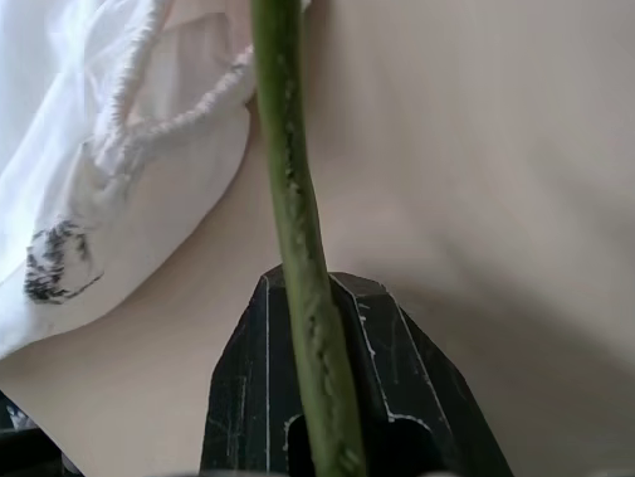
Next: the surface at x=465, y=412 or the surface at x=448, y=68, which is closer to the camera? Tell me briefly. Going with the surface at x=465, y=412.
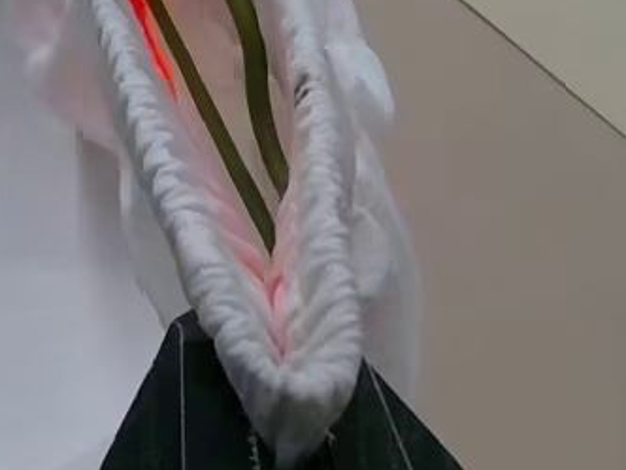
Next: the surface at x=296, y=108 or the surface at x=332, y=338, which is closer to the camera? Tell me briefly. Going with the surface at x=332, y=338.
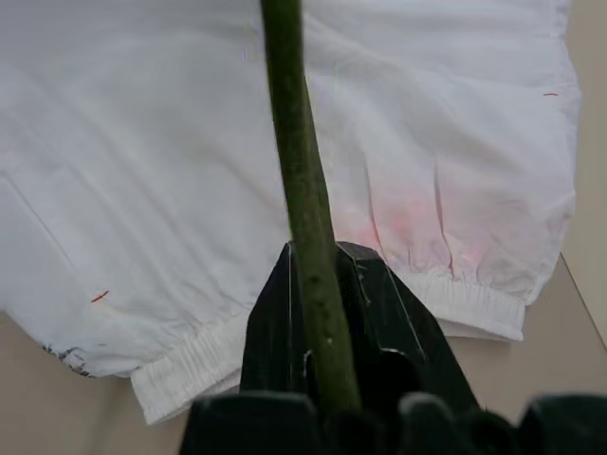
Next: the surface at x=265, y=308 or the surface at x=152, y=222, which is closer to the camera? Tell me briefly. Going with the surface at x=265, y=308.
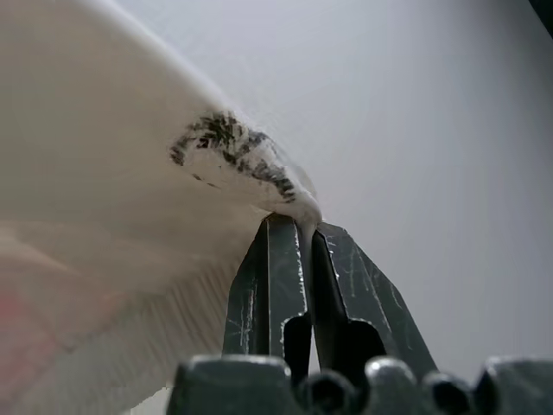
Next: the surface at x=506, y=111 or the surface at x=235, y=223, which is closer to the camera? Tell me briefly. Going with the surface at x=235, y=223.
